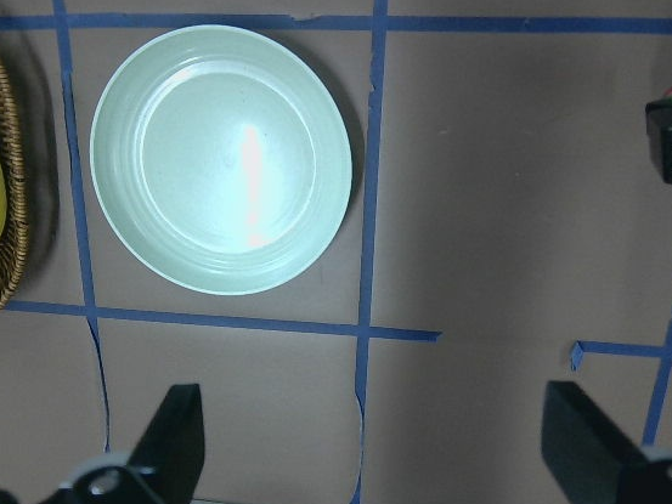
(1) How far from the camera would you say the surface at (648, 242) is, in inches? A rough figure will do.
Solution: approximately 17 in
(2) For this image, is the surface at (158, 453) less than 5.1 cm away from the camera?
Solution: no
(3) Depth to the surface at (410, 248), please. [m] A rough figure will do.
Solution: approximately 0.44 m
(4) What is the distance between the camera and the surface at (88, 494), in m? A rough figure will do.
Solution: approximately 0.09 m
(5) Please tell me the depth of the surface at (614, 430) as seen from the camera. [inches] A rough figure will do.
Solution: approximately 5 in
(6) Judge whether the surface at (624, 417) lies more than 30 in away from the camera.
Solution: no
